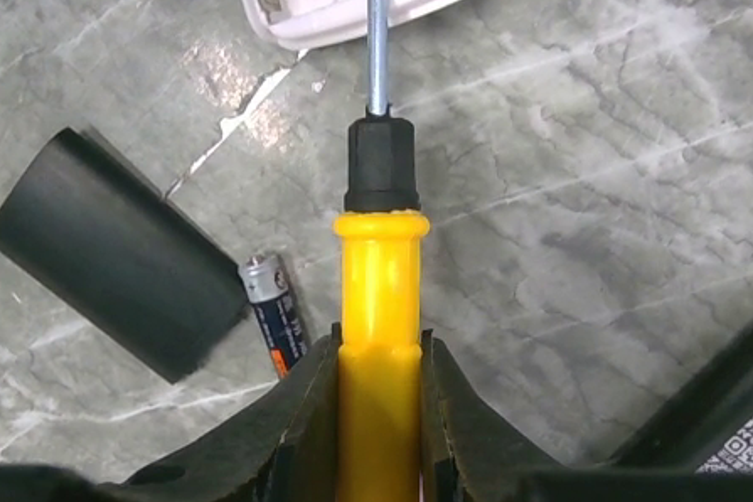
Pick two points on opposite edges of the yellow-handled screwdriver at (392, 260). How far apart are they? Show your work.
Actual size ~ 1.5 cm
Opposite edges: (342, 260), (420, 260)
Apparent size = 420 - 342 = 78 px
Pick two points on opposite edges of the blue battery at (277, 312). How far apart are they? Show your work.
Actual size ~ 1.0 cm
Opposite edges: (257, 320), (297, 306)
Apparent size = sqrt((297 - 257)**2 + (320 - 306)**2) = 42 px
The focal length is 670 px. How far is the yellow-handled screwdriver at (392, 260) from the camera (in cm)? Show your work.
Distance from the camera = focal length * actual size / apparent size = 670 * 1.5 / 78 = 12.9 cm
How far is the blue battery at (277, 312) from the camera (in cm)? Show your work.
Distance from the camera = focal length * actual size / apparent size = 670 * 1.0 / 42 = 16.0 cm
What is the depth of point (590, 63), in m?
0.149
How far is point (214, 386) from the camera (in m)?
0.183
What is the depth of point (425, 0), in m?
0.142
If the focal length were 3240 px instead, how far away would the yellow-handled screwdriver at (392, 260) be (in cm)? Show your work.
Distance from the camera = focal length * actual size / apparent size = 3240 * 1.5 / 78 = 62.3 cm
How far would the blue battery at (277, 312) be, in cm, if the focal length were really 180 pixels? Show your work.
Distance from the camera = focal length * actual size / apparent size = 180 * 1.0 / 42 = 4.3 cm
